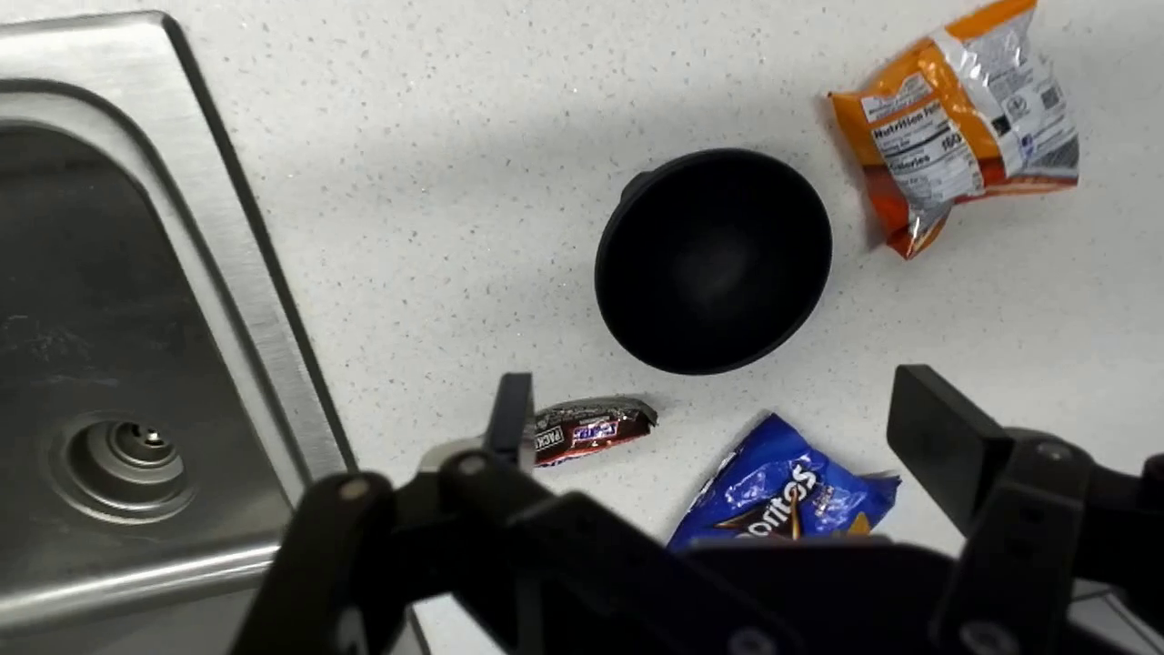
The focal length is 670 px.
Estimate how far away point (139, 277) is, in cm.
37.9
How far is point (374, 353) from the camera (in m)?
0.383
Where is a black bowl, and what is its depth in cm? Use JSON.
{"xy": [717, 237], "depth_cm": 35.2}
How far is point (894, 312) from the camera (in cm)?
41.6
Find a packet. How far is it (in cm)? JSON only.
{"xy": [956, 125], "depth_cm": 32.3}
